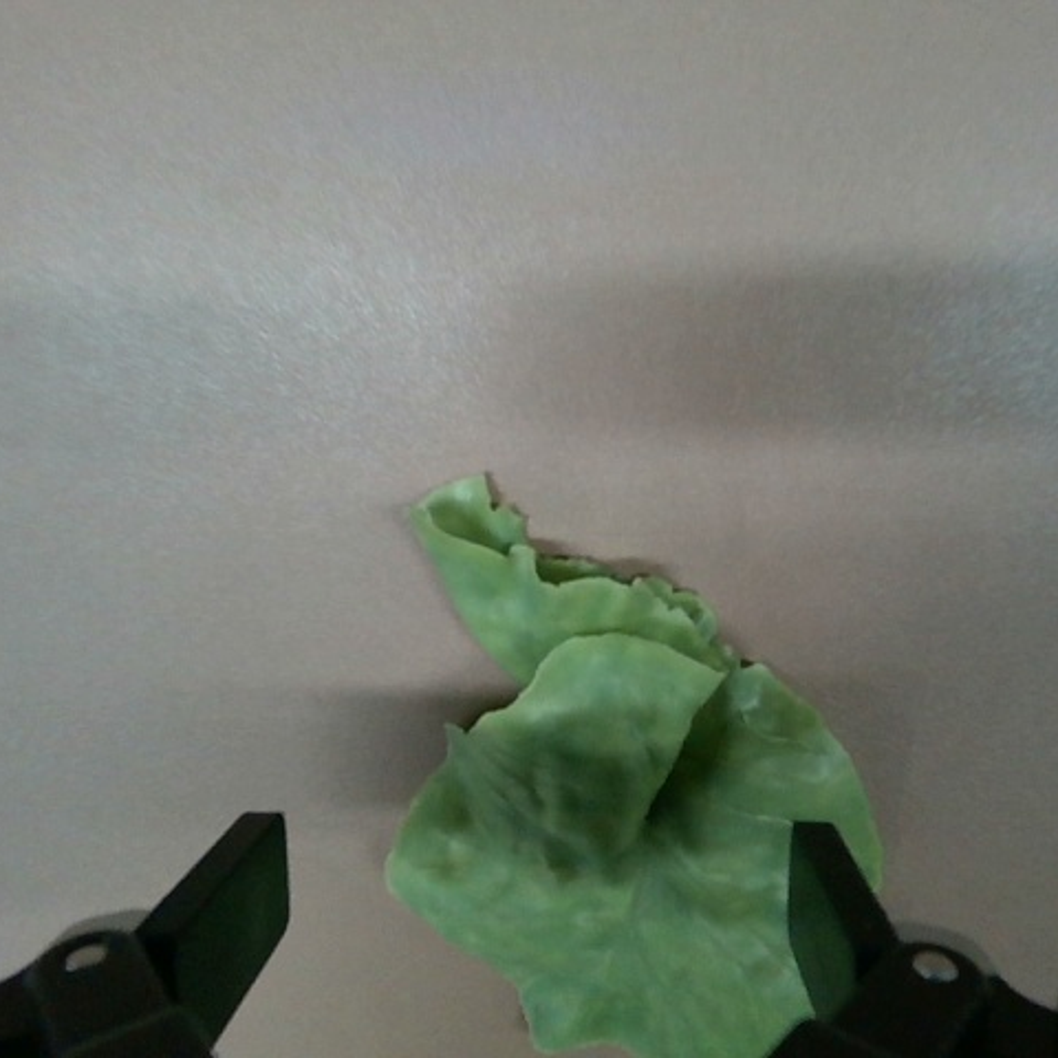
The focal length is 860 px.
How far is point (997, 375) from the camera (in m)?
0.166
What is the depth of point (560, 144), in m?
0.160
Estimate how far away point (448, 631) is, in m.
0.184
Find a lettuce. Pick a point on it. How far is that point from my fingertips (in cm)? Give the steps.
Where the fingertips would meet: at (539, 861), depth: about 16.4 cm
Lettuce: at (594, 843), depth: about 17.3 cm
Ahead = object depth - fingertip depth = 17.3 - 16.4 = 0.9 cm
Right of the fingertips: about 1.0 cm
Down from the fingertips: about -0.1 cm
Total distance = sqrt(ahead^2 + right^2 + down^2) = sqrt(0.9^2 + 1.0^2 + (-0.1)^2) = 1.3 cm
